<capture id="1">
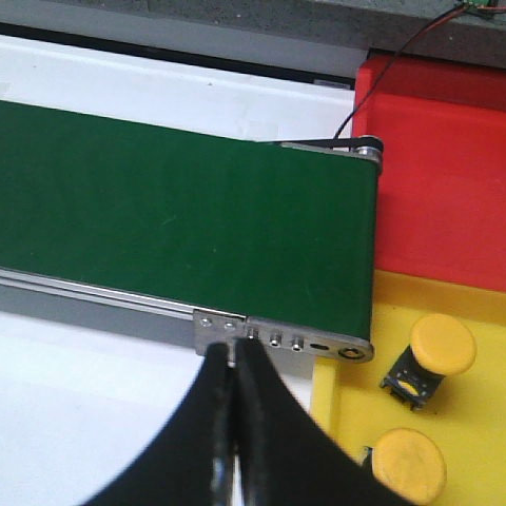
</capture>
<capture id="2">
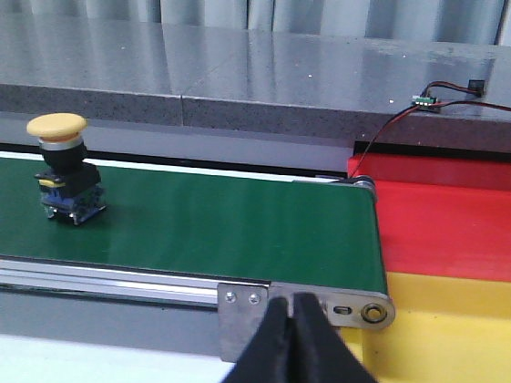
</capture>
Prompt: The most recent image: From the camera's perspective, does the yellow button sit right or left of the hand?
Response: left

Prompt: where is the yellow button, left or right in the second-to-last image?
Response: right

